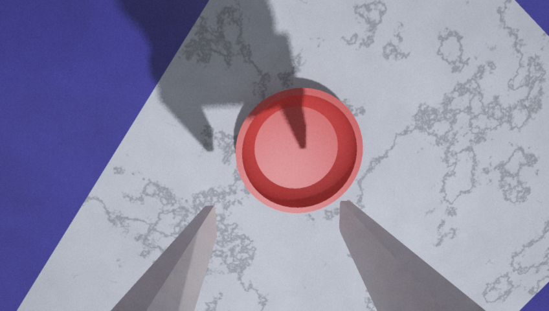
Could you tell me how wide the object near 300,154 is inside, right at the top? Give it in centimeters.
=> 8cm
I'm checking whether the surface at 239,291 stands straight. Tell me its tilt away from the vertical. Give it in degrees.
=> 90 degrees
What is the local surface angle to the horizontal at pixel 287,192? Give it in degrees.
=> 52 degrees
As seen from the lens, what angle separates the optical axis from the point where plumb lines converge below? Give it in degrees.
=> 14 degrees
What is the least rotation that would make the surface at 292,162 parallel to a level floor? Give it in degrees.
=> 0 degrees
